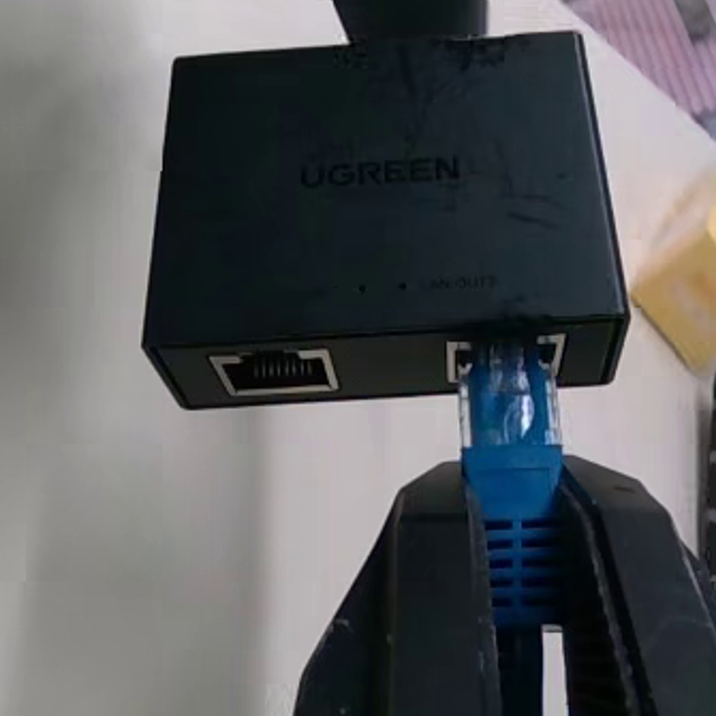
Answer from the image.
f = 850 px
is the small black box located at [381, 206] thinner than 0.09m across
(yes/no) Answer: Yes.
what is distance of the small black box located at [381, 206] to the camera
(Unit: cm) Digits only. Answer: 11.2
